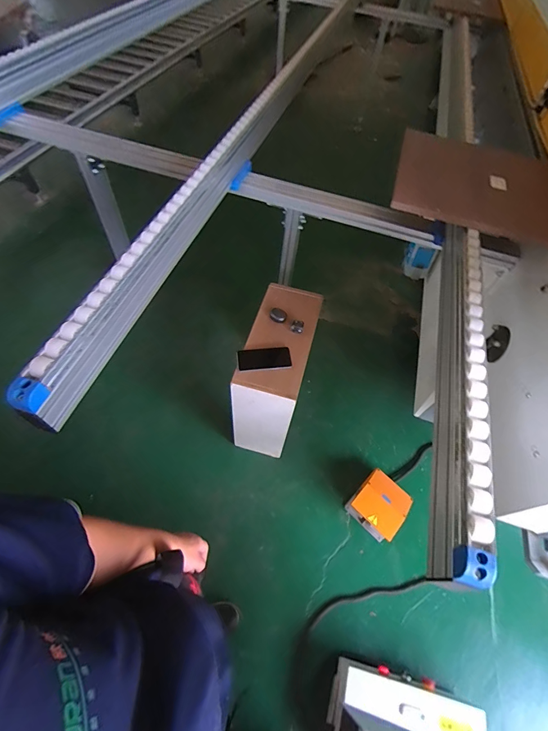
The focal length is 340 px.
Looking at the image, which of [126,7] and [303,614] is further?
[126,7]

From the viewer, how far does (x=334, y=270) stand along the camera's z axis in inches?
80.00

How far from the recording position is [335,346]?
1.86 metres

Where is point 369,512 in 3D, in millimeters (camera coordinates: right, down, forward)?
(344, 526, 1210)

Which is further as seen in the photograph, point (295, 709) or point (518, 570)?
point (518, 570)

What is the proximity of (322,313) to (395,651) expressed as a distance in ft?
4.78

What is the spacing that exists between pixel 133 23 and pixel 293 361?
2.40 metres

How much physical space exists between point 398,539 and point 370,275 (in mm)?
1412

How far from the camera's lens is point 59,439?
1584 mm

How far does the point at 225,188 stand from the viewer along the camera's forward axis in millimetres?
1055

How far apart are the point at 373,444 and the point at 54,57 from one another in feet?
7.63

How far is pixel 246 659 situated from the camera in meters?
1.04

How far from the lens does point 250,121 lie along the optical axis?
1.09 meters

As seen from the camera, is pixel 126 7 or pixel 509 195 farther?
pixel 126 7

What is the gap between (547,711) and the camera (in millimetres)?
1027

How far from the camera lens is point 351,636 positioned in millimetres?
1098

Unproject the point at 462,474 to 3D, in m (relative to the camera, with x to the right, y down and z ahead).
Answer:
(0.290, 0.167, 0.519)

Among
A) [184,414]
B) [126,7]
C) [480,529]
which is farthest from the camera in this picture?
[126,7]

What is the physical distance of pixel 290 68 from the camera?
4.410 feet

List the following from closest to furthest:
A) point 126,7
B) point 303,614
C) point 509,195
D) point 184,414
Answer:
point 509,195 < point 303,614 < point 184,414 < point 126,7

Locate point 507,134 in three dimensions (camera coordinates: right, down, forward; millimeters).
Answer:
(1007, -992, 1453)

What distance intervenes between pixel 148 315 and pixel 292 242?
0.80 meters

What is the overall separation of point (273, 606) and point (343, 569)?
27.3 centimetres
